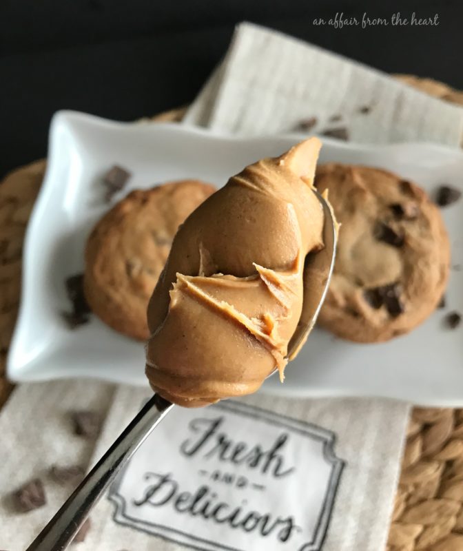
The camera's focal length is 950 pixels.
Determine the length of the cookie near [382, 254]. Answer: 2.8 in
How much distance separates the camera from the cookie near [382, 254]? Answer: 15.8 in
